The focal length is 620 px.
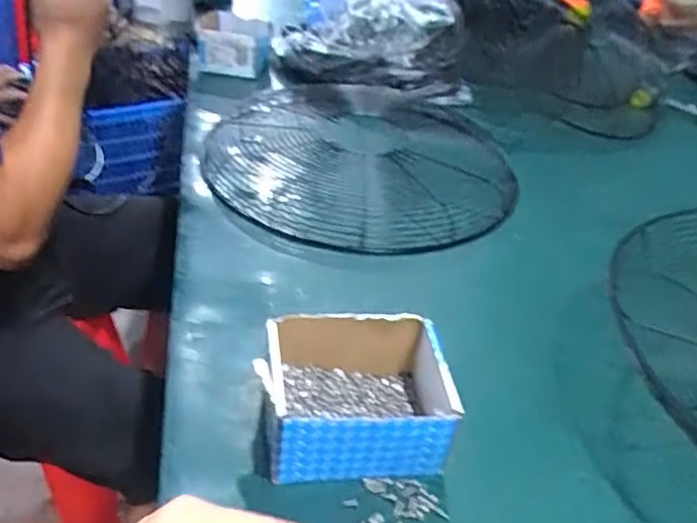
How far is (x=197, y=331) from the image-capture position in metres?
0.563

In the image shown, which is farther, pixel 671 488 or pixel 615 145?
pixel 615 145

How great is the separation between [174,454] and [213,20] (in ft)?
2.622

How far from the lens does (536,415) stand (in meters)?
0.522

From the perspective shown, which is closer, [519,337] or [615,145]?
[519,337]

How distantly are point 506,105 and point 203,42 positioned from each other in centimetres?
51.0

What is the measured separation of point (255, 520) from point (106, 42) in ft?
5.143

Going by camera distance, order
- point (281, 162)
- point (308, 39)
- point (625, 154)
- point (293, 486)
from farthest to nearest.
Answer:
point (308, 39), point (625, 154), point (281, 162), point (293, 486)

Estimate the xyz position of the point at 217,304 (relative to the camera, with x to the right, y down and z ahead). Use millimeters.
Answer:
(-126, 41, 596)

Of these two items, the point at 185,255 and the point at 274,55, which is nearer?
the point at 185,255

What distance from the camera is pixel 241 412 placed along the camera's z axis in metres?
0.502

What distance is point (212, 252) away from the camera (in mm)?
662

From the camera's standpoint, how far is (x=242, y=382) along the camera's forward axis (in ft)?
1.721

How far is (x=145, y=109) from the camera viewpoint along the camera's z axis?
1567 millimetres

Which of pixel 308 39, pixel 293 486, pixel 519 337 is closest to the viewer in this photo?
pixel 293 486

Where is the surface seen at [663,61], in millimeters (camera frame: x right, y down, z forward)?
(579, -369, 1141)

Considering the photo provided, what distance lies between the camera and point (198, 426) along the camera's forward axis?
48.8 cm

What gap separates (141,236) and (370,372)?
0.642 m

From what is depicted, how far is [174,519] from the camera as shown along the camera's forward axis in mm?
274

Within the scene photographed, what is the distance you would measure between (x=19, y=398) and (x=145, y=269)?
0.402 m

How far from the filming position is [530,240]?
73.4 cm

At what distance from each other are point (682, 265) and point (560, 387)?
17.6cm

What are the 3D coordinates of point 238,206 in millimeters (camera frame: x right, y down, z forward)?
(-131, -66, 740)
